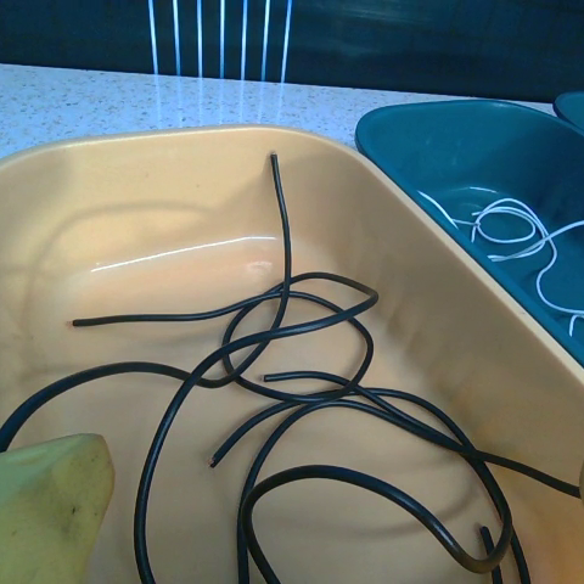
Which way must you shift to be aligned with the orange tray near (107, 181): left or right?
left
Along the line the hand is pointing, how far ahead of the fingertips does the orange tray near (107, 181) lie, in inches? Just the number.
5
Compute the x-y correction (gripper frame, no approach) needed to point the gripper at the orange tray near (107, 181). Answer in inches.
4 left and 1 up
